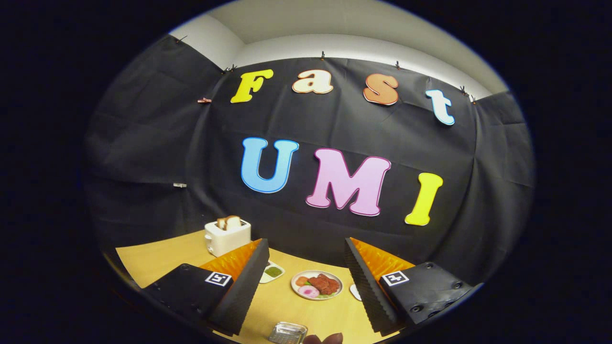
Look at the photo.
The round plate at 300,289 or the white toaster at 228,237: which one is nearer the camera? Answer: round plate
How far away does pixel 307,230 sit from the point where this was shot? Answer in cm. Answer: 78.7
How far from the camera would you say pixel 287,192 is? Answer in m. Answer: 0.805
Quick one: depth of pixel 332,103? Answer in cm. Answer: 74.8
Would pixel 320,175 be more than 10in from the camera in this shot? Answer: yes
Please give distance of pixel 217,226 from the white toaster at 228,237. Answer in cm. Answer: 9.2
